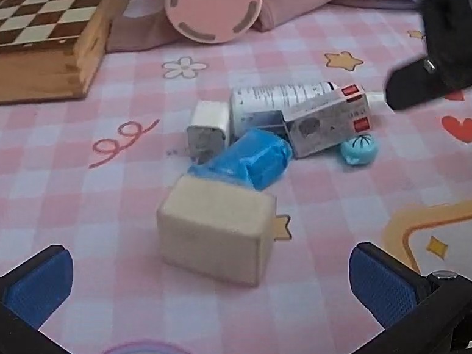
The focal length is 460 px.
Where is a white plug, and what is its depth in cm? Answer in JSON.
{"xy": [208, 130], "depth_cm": 28.0}
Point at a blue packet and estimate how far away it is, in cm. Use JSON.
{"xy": [248, 161], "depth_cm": 25.9}
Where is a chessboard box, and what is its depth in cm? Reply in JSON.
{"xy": [35, 30], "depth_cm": 36.1}
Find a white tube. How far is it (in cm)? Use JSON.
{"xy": [282, 100], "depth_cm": 29.0}
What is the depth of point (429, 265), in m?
0.218
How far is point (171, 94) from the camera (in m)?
0.356
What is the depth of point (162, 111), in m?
0.340
